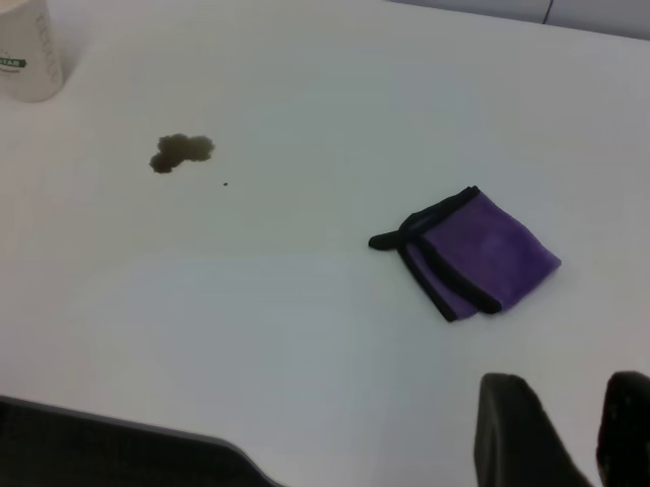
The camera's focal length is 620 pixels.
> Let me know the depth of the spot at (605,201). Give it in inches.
Close to 23.4 in.
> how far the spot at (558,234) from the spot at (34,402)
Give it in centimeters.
Best guess: 46.7 cm.
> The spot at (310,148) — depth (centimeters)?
62.6 cm or so.
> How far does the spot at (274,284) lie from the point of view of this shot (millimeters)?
Its depth is about 539 mm.
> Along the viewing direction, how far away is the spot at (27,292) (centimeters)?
Its depth is about 53.1 cm.
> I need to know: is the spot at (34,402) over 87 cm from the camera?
nope
